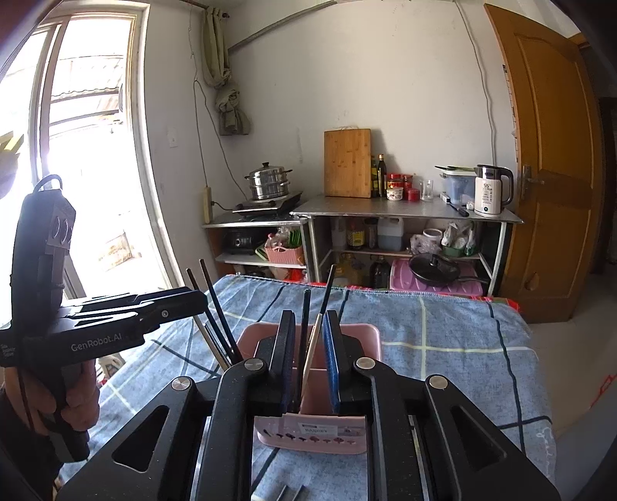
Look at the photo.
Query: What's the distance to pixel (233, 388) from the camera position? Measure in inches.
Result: approx. 2.5 inches
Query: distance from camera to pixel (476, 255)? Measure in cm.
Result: approx. 117.1 centimetres
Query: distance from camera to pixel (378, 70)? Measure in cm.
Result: approx. 106.9 centimetres
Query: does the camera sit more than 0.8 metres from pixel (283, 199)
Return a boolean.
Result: true
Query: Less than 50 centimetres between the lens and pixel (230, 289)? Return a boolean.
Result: false
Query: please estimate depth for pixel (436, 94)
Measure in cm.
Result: approx. 100.9 centimetres
